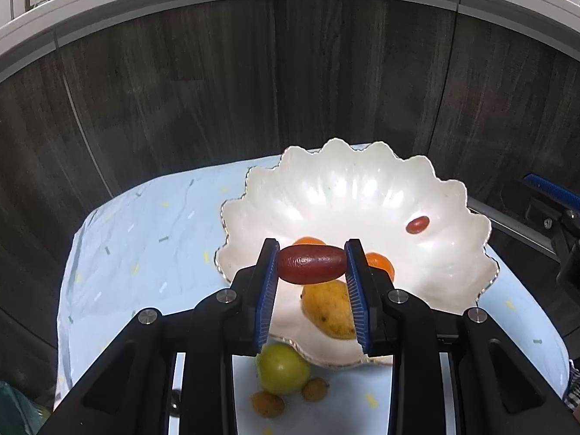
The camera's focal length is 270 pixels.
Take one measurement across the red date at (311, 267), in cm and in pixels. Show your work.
Actual span ≈ 1.8 cm
Edge pixels: (311, 244), (311, 284)
Span in the image = 284 - 244 = 40 px
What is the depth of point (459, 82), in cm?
35.6
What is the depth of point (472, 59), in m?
0.322
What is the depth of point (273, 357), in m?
0.174
